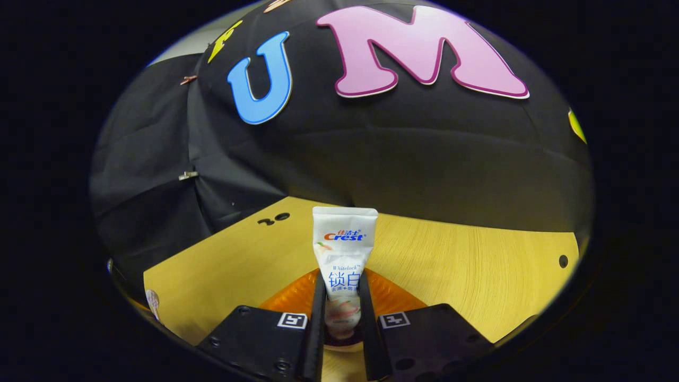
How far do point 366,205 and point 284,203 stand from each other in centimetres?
34.7

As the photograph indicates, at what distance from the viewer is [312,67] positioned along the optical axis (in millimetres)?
272

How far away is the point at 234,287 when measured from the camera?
25.5 cm

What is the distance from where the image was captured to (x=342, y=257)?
0.12 metres

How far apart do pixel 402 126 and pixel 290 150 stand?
0.33m

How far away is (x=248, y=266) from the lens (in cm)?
32.5

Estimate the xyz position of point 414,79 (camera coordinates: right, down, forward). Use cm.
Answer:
(12.5, -22.3, 20.4)

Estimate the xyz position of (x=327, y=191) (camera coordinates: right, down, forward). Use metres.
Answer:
(-0.040, -0.017, 0.522)

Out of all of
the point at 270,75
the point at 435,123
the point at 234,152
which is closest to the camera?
the point at 435,123

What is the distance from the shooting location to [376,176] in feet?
1.26

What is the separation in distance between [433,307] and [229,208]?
96.9 centimetres

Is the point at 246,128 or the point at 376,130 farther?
the point at 246,128

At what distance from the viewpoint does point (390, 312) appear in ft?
0.24

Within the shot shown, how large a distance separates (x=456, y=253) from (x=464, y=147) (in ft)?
0.72

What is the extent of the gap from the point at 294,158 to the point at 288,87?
24.3 centimetres

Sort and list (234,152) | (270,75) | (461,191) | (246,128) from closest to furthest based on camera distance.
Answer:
1. (461,191)
2. (270,75)
3. (246,128)
4. (234,152)

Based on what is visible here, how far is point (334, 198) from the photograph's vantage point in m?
0.52

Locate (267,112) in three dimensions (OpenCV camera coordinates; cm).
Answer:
(-21.6, -27.9, 41.6)

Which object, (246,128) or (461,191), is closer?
(461,191)

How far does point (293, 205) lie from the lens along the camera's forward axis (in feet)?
2.01

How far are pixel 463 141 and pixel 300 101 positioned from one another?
368 millimetres

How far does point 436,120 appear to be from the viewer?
23.3 centimetres

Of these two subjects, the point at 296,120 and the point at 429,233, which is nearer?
the point at 429,233
